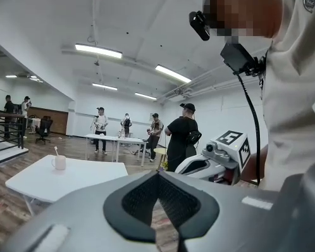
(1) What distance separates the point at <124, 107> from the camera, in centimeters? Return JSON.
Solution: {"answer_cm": 547.6}
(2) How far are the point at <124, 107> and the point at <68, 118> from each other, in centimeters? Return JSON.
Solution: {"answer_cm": 335.1}
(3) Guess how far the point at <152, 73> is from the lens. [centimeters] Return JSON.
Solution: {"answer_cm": 343.2}
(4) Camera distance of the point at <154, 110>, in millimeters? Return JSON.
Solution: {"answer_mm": 6164}
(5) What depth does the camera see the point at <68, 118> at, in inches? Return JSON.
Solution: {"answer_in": 165.8}
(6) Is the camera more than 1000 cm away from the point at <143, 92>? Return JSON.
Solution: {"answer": false}
